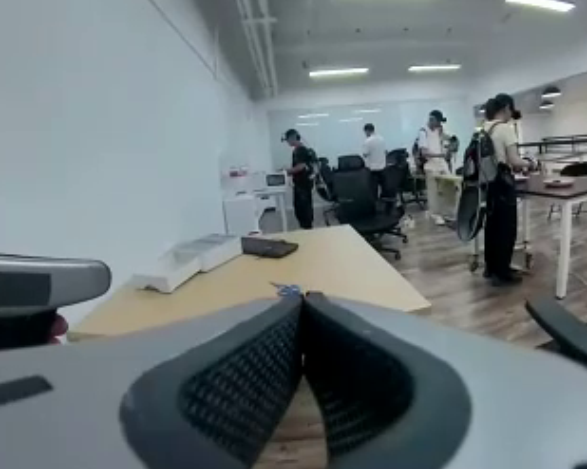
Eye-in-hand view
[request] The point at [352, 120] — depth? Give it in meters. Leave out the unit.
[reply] 5.04
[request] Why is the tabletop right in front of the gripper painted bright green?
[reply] It isn't green; the tabletop is a light wood colour.
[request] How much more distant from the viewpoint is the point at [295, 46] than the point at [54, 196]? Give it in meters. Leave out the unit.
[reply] 4.08
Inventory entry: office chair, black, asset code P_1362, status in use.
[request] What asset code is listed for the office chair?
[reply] P_1362
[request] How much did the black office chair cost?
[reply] I can't tell its price from the photo.
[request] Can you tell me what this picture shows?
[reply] A gripper points toward a light wooden table in a bright room where several people wearing dark caps or headgear stand near desks and black office chairs.
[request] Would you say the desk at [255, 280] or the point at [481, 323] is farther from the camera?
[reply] point at [481, 323]
